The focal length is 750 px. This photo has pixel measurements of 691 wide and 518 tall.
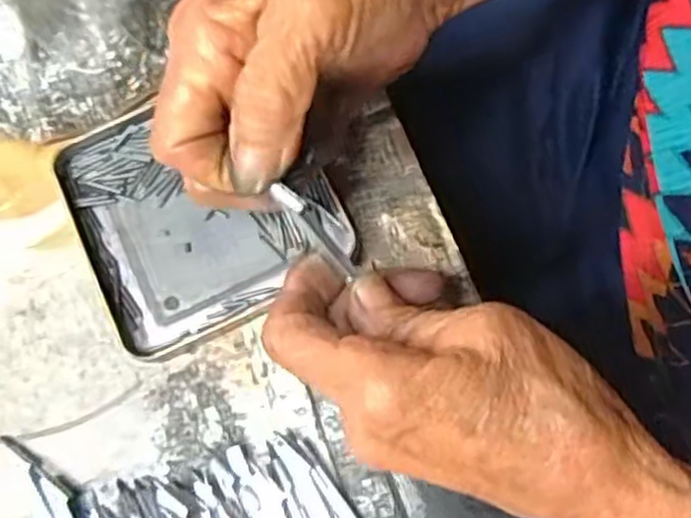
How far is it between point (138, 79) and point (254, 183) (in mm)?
114

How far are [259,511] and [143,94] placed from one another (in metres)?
0.17

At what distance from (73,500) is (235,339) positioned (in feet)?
0.26

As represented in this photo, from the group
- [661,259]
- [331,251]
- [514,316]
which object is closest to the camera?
[514,316]

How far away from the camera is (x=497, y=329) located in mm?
205

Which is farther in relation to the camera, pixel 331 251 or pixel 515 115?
pixel 515 115

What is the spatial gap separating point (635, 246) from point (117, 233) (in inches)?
8.62

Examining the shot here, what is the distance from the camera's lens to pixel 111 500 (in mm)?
292

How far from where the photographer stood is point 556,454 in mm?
192

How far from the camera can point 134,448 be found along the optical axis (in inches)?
11.64

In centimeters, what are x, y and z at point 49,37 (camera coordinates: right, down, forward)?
(-11.1, -8.5, 30.1)

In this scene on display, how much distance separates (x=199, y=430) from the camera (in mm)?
293

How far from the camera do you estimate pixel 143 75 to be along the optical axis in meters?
0.32

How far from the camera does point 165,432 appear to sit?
0.29 metres

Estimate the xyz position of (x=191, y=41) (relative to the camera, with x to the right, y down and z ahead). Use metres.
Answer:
(-0.045, -0.065, 0.232)

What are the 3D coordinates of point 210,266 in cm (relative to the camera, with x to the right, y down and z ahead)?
(-5.2, 0.3, 30.9)

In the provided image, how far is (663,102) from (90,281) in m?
0.24

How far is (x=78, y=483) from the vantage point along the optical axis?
297mm

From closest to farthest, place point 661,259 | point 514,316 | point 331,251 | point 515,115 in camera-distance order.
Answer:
point 514,316, point 331,251, point 661,259, point 515,115

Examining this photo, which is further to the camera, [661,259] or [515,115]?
[515,115]

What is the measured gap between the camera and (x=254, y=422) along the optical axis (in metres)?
0.29

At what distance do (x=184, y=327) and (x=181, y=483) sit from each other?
0.189 ft

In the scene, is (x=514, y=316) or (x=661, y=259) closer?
(x=514, y=316)
